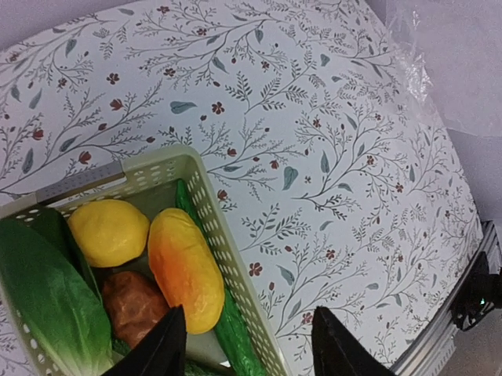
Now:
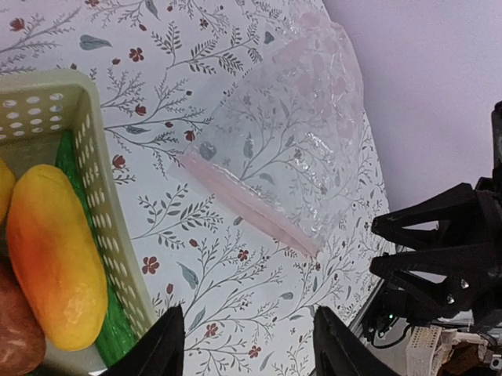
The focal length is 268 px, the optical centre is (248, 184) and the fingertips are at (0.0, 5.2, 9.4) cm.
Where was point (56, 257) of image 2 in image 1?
[188, 268]
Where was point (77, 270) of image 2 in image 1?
[202, 275]
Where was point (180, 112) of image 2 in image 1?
[263, 147]
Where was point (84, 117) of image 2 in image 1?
[193, 173]
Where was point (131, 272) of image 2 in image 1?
[241, 273]
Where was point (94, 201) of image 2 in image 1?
[209, 228]
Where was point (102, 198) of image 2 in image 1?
[216, 226]
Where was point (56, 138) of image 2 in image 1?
[172, 185]
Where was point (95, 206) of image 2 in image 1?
[210, 231]
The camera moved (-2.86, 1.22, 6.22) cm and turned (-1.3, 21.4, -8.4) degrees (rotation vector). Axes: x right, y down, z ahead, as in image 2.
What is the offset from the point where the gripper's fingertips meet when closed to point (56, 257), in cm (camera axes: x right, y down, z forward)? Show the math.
In image 1: (188, 268)
Lens distortion: too large to triangulate
Depth: about 11.4 cm
Right of the camera: about -10.2 cm
Down from the camera: about 3.9 cm
Offset = (right, down, depth) - fingertips = (-10.2, 3.9, 11.4) - (0.0, 5.2, 9.4) = (-10.2, -1.3, 2.0) cm
Would the fingertips close on that exact spot? no
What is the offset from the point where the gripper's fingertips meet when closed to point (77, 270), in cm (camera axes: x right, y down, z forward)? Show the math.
In image 1: (202, 275)
Lens distortion: too large to triangulate
Depth: about 12.1 cm
Right of the camera: about -9.4 cm
Down from the camera: about 4.7 cm
Offset = (right, down, depth) - fingertips = (-9.4, 4.7, 12.1) - (0.0, 5.2, 9.4) = (-9.4, -0.5, 2.7) cm
Would the fingertips close on that exact spot? no
